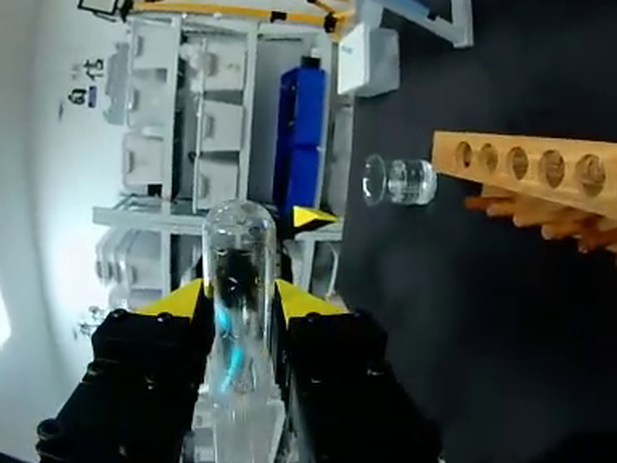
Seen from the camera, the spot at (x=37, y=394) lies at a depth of 214.3cm.
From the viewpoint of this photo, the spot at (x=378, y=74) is 47.9cm away.
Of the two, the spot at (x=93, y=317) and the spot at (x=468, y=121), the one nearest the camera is the spot at (x=468, y=121).
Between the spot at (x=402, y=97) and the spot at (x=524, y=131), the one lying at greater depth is the spot at (x=402, y=97).
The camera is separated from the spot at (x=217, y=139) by 162.8cm.
